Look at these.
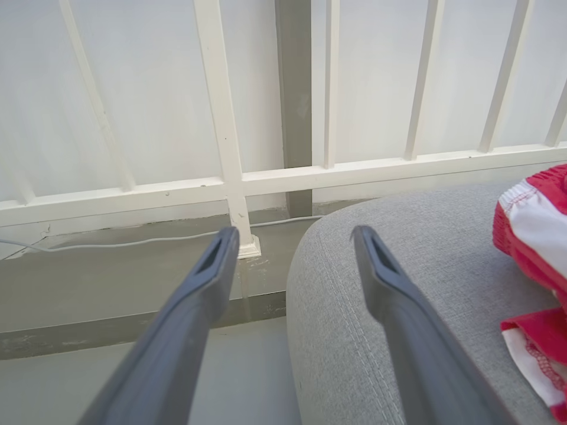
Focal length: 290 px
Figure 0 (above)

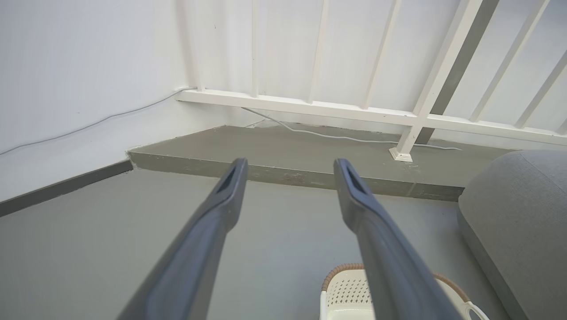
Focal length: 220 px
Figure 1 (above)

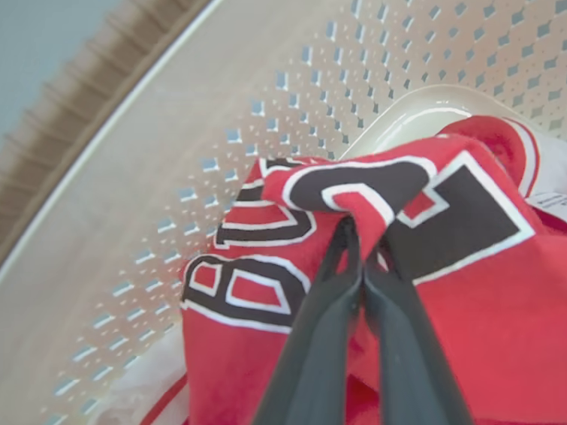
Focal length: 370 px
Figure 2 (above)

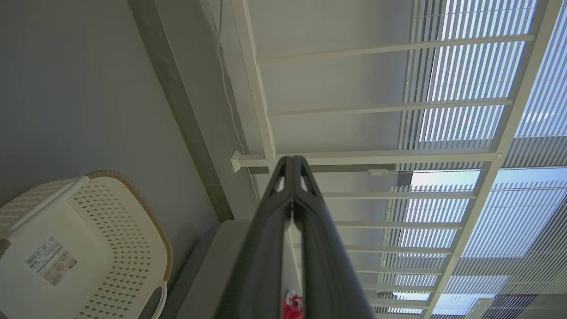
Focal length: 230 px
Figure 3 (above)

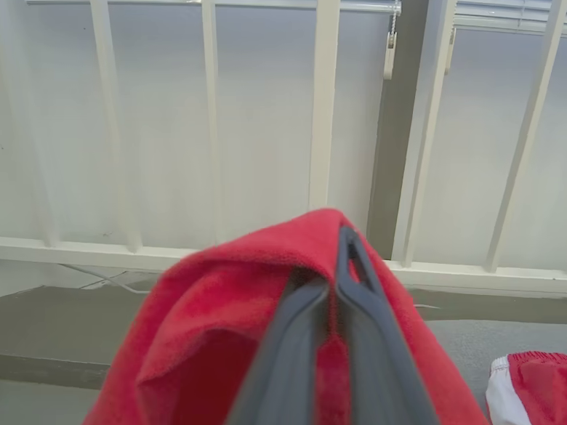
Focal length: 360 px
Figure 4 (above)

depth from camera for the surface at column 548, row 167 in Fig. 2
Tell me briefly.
Close to 7.3 in.
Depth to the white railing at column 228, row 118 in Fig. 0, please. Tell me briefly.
About 21.3 in.
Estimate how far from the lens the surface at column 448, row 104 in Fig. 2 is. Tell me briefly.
8.4 in from the camera.
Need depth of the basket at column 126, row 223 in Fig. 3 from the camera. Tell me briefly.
18.1 in, roughly.
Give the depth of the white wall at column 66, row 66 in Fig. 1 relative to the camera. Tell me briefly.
It's about 21.8 in away.
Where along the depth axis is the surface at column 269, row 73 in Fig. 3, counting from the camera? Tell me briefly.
Close to 39.6 in.
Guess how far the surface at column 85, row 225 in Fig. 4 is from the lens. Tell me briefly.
Roughly 43.5 in.
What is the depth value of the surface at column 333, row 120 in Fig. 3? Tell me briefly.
About 42.0 in.
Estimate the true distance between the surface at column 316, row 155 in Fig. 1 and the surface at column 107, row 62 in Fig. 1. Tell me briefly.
29.3 in or so.
